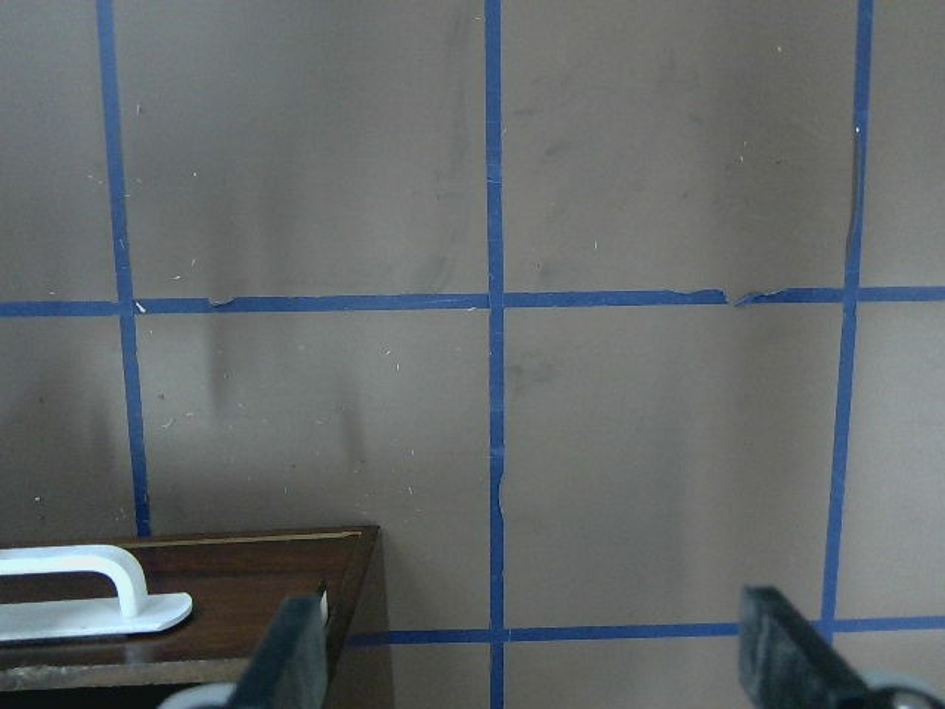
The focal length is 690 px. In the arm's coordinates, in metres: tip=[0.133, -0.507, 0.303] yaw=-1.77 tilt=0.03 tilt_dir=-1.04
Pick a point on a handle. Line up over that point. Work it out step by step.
Handle: at (107, 560)
Going straight down, the gripper lands at: (487, 406)
Error right in the picture ≈ -0.194 m
Error up in the picture ≈ -0.053 m
Picture right, in the arm's axes = (cos(yaw), sin(yaw)) = (cos(-1.77), sin(-1.77)) = (-0.198, -0.980)
Picture up, in the arm's axes = (-sin(yaw), cos(yaw)) = (0.980, -0.198)
Move = error right · picture right + error up · picture up = -0.194 · (-0.198, -0.980) + (-0.053) · (0.980, -0.198) = (-0.014, 0.201) m
Target = tip + move = (0.133, -0.507) + (-0.014, 0.201) = (0.119, -0.306) m
Distance to move = √((-0.014)² + 0.201²) = 0.201 m
Lined up before moving (within 0.02 m)? 0.201 ≥ 0.02, so no
